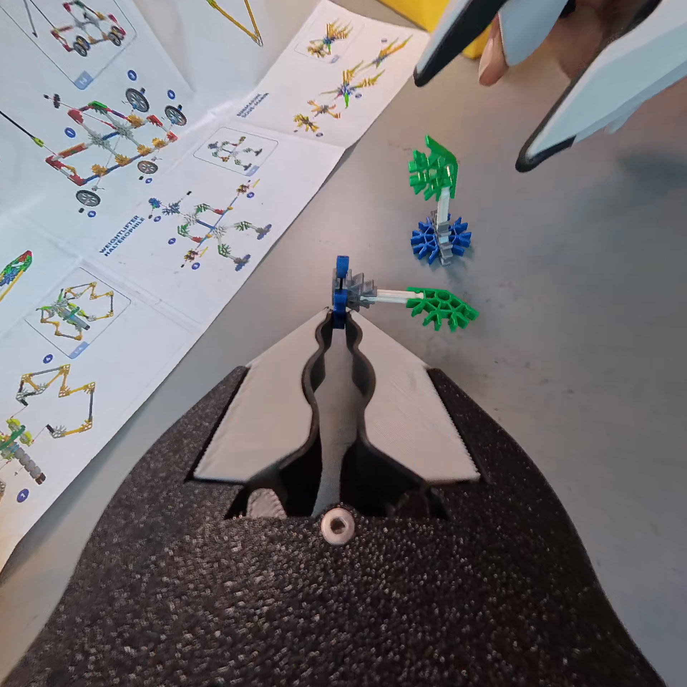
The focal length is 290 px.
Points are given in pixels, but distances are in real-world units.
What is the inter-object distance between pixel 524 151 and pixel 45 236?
1.138ft

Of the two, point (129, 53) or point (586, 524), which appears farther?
point (129, 53)

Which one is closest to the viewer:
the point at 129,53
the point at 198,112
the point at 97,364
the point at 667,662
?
the point at 667,662

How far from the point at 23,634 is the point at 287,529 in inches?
8.06

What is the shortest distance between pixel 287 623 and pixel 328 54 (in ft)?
1.423

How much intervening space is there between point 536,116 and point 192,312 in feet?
1.003

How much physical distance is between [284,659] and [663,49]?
0.161 metres

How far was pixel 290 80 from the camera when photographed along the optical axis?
0.297 metres

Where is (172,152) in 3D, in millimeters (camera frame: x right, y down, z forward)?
(-162, -181, 273)

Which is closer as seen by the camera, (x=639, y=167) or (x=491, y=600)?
(x=491, y=600)

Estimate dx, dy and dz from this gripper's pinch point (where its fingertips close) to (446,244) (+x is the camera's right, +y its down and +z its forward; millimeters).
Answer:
(65, -48, 29)

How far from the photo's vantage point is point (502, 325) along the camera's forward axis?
0.559 feet

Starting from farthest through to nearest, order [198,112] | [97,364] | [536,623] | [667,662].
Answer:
[198,112] → [97,364] → [667,662] → [536,623]

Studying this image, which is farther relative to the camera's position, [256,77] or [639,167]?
[256,77]

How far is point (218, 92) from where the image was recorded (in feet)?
0.942

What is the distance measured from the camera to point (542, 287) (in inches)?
6.91

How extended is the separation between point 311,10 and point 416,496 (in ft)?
1.548

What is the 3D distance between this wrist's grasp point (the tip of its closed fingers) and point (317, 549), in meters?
0.115

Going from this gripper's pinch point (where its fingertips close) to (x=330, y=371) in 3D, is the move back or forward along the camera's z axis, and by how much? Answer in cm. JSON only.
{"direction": "forward", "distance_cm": 2.2}

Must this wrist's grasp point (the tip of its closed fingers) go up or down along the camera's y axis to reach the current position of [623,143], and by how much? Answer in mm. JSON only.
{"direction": "up", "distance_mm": 129}

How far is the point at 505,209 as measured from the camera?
201mm

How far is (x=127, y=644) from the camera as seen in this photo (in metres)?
0.039

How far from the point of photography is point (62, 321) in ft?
0.703

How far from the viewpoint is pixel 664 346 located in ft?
0.502

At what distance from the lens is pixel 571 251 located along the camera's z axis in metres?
0.182

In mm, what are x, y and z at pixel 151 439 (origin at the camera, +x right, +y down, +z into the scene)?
(-115, 58, 173)

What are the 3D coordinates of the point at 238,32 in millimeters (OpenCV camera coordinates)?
(-101, -300, 278)
